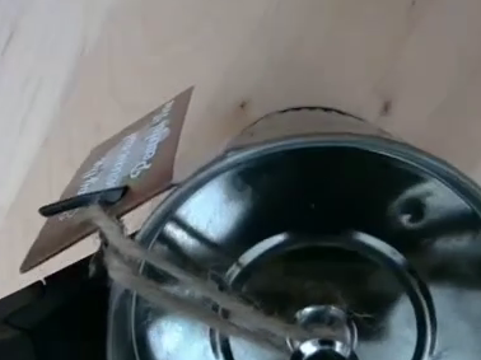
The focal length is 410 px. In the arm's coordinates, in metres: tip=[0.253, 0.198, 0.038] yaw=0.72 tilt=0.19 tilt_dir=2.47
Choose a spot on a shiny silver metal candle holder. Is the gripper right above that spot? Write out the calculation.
Shiny silver metal candle holder: at (334, 257)
Spot straight below the gripper: (304, 239)
Error right in the image ≈ 0.004 m
Error up in the image ≈ 0.007 m (measured parallel to the ground, though from here the point appears below the landing spot)
Image right, in the arm's axes = (cos(yaw), sin(yaw)) = (cos(0.72), sin(0.72)) = (0.752, 0.659)
Image up, in the arm's axes = (-sin(yaw), cos(yaw)) = (-0.659, 0.752)
Move = error right × image right + error up × image up = 0.004 × (0.752, 0.659) + 0.007 × (-0.659, 0.752) = (-0.002, 0.008) m
New position = tip + move = (0.253, 0.198) + (-0.002, 0.008) = (0.251, 0.206) m
Length of the move = √((-0.002)² + 0.008²) = 0.008 m
Lined up (within 0.02 m)? 0.008 < 0.02, so yes
